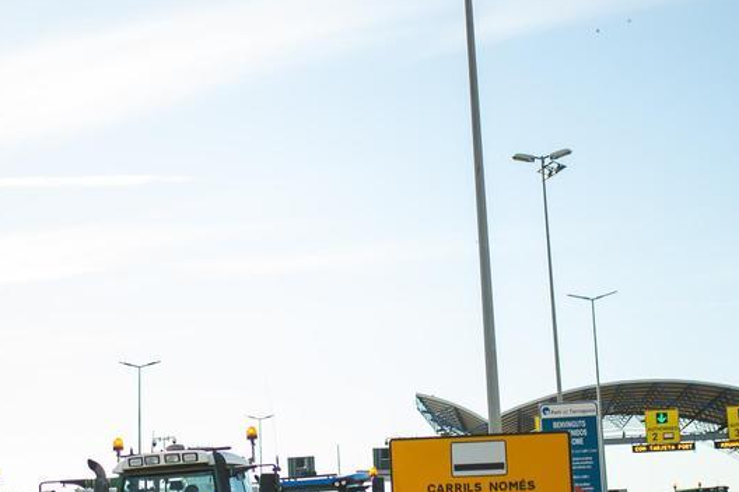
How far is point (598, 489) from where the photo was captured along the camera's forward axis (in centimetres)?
3010

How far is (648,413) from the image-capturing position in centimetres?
8087

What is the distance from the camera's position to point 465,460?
1622 centimetres

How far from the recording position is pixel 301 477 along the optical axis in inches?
948

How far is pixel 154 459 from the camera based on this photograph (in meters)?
17.4
